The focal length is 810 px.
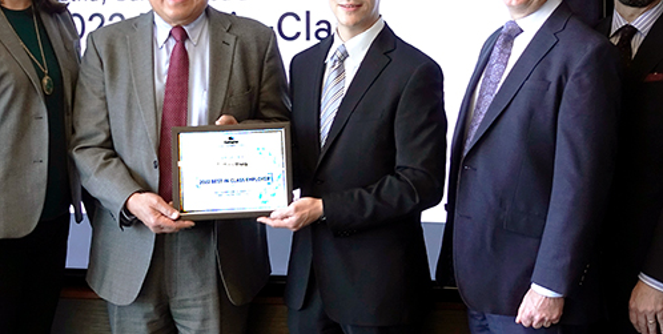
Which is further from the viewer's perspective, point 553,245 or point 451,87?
point 451,87

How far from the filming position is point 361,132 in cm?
222

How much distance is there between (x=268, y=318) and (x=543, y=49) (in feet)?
4.34

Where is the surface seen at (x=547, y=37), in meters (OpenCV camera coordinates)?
(0.56, -0.34, 2.11)

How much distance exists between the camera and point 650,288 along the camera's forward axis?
2.25 m

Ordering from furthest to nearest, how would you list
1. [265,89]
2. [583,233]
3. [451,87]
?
1. [451,87]
2. [265,89]
3. [583,233]

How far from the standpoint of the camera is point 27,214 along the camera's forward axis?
2.32 m

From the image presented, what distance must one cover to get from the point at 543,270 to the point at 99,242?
129 centimetres

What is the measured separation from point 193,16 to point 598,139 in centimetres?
117

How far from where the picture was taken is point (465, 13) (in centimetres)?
289

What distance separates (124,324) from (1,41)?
35.3 inches

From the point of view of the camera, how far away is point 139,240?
7.66 feet

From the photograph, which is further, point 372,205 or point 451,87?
point 451,87

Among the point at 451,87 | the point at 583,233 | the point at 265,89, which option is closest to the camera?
the point at 583,233

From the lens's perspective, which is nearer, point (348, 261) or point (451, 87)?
point (348, 261)

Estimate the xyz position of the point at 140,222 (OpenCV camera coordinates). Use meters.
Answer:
(-0.55, 0.16, 2.33)

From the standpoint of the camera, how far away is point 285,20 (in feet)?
9.63

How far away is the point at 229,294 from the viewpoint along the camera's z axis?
235 centimetres

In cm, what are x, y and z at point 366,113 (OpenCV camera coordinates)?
(10, -15, 223)

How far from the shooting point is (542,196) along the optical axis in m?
2.10

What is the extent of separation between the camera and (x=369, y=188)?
86.7 inches

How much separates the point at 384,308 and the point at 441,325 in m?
0.62

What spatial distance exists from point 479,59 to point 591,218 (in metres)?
0.59
